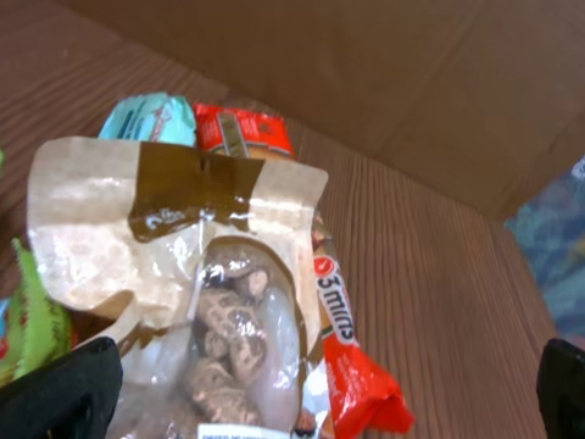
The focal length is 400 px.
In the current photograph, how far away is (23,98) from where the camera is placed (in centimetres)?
32.0

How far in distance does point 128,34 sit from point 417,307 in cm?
41.7

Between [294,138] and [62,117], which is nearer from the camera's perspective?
[62,117]

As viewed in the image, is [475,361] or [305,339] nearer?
[305,339]

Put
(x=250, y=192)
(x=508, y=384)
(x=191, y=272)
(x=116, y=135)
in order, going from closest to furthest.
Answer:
(x=191, y=272) < (x=250, y=192) < (x=116, y=135) < (x=508, y=384)

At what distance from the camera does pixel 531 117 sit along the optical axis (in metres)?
0.438

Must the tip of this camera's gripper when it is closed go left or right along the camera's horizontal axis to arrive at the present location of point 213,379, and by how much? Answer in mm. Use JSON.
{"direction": "left", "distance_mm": 41}

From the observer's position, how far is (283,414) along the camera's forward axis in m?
0.184

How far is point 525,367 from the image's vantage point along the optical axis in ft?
0.283

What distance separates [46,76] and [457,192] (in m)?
0.467

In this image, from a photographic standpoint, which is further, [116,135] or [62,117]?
[62,117]

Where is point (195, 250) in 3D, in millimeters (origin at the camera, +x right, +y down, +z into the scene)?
(-51, 17, 215)

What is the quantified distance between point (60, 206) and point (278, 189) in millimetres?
116

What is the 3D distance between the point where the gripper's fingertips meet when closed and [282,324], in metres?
0.120

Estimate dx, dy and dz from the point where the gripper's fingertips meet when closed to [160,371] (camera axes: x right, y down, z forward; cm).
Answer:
(-6.4, 3.2, 8.2)

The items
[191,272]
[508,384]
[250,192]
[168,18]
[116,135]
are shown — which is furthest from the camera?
[168,18]

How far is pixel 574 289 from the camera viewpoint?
62.7 cm

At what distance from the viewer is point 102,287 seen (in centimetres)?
19.3

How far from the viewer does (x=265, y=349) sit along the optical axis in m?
0.201

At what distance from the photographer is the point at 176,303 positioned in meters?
0.201

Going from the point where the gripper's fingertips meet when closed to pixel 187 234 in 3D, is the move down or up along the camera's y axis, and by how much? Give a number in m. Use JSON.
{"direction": "up", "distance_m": 0.026}

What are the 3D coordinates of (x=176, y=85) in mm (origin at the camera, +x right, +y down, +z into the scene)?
(-121, -140, 426)

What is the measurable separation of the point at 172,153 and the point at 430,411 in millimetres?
238

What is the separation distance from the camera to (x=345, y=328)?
22.5 centimetres

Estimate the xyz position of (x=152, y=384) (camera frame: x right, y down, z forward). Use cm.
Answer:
(-5.8, 7.0, 17.1)

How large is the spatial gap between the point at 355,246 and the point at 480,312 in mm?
143

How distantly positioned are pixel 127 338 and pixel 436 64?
0.400 metres
